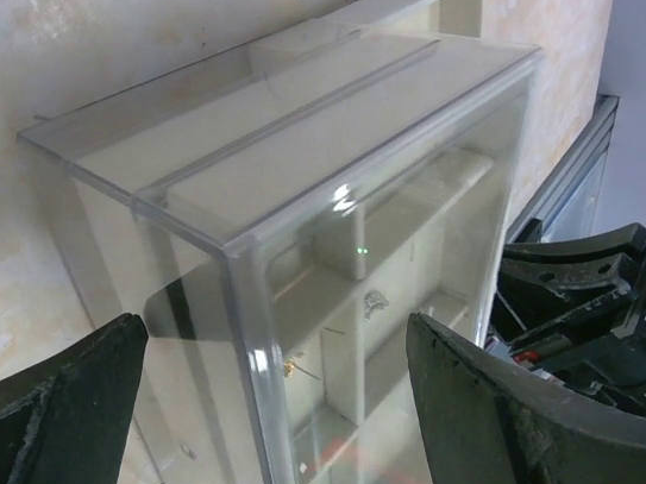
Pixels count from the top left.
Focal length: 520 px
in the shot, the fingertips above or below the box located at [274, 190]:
below
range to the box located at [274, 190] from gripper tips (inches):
2.0
